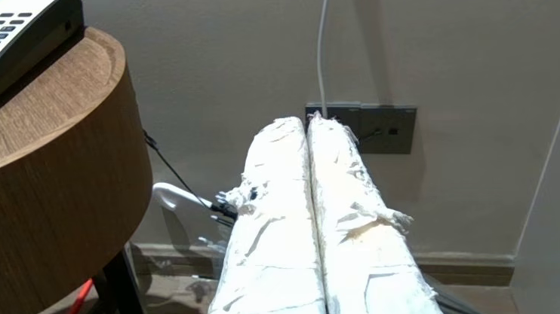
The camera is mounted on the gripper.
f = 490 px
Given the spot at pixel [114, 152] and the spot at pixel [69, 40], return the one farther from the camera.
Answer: the spot at pixel [69, 40]
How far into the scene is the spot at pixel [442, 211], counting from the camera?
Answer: about 900 millimetres
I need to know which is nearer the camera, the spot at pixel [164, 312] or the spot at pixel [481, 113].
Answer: the spot at pixel [481, 113]
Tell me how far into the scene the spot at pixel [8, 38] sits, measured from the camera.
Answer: about 475 millimetres
